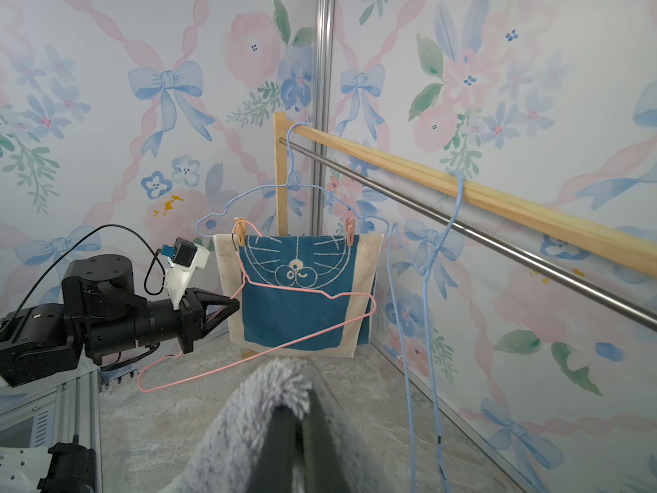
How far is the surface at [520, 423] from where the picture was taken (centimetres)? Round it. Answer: 62 centimetres
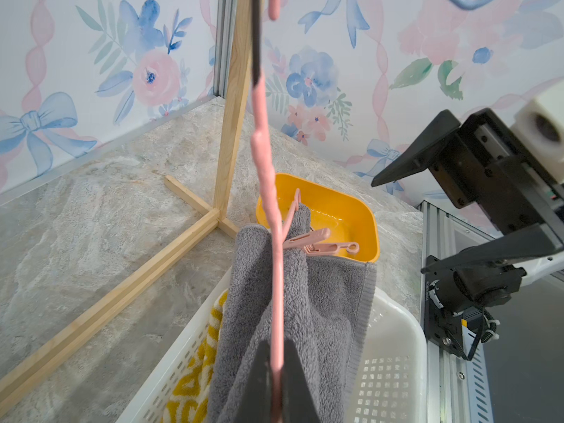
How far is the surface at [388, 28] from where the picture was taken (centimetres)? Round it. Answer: 54 centimetres
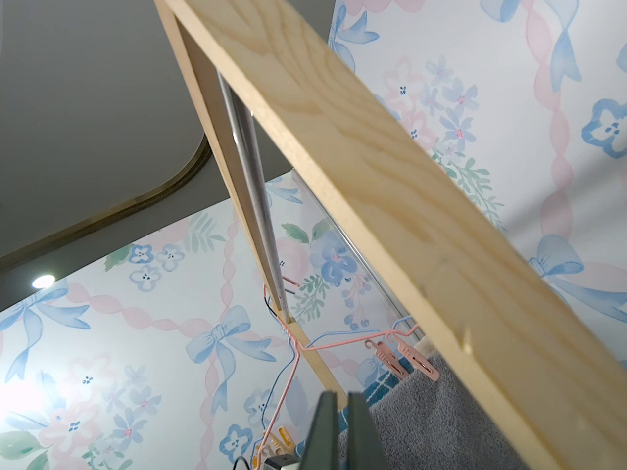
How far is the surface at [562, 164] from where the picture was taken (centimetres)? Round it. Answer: 39 centimetres
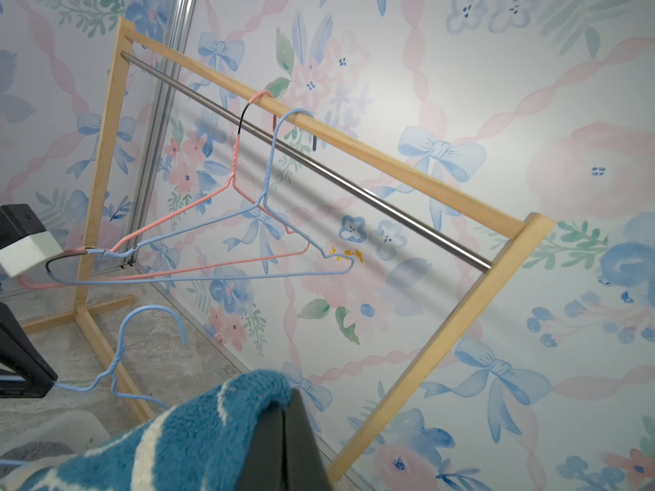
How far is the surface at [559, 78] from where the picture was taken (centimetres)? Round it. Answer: 48 centimetres
